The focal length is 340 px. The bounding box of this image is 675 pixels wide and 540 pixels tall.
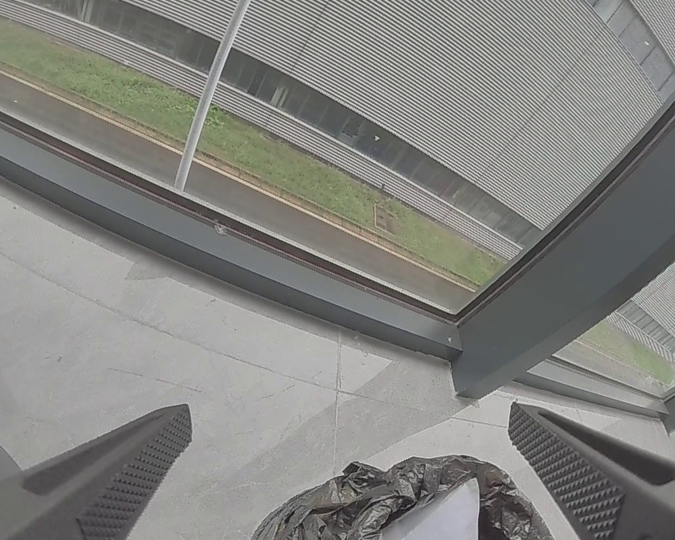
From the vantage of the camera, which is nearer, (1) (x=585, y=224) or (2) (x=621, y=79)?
(2) (x=621, y=79)

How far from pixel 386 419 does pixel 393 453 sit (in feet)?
0.180

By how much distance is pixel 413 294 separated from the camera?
664 mm

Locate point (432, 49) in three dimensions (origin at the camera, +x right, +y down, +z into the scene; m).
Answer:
(0.120, -0.278, 0.368)

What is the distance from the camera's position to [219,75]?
395 millimetres

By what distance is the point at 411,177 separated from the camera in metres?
0.498

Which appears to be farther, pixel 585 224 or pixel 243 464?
pixel 585 224

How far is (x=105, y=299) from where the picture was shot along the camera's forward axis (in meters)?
0.404

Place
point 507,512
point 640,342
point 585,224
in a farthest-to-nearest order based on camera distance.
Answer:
point 640,342
point 585,224
point 507,512

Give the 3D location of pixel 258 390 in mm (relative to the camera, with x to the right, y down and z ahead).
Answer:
(-107, 165, 447)

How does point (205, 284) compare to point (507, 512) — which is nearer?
point (507, 512)

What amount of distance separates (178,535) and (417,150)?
22.29 inches

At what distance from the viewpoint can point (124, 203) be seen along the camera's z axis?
45.8cm

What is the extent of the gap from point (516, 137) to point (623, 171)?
0.211 meters

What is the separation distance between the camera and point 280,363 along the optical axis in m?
0.492

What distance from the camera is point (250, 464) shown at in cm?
37.8

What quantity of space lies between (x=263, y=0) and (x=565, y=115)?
0.447 m

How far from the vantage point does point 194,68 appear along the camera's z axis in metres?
0.387

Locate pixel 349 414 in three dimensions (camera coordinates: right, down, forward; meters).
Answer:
(0.018, 0.219, 0.494)

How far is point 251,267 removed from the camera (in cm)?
51.6

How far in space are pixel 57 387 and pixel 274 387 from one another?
0.907ft

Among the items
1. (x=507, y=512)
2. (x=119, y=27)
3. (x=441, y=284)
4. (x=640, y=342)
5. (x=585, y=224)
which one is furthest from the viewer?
(x=640, y=342)

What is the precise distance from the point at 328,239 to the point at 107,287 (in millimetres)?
354
